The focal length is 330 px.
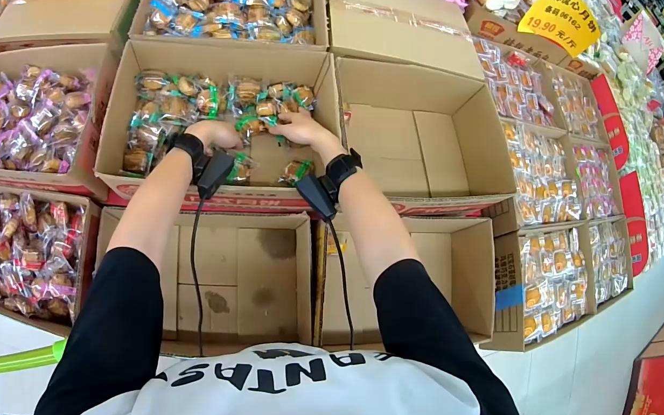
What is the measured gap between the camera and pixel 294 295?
684 millimetres

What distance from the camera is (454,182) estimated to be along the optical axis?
763 millimetres

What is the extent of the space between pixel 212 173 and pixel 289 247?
12.39 inches

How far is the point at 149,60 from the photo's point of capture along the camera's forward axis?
1.734 ft

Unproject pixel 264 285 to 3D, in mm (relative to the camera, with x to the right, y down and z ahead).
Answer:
(-136, 166, 670)

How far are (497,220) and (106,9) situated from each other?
1028mm

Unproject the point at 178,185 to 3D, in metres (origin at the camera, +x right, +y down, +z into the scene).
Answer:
(-0.189, -0.024, 0.379)

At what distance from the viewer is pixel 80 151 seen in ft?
1.327

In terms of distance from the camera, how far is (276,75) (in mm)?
628

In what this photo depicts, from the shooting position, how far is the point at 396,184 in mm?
729

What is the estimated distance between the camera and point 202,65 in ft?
1.882

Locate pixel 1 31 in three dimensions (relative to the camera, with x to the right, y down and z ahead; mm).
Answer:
(-739, -382, 378)

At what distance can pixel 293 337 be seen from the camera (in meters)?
0.670

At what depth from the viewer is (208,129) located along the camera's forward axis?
459mm
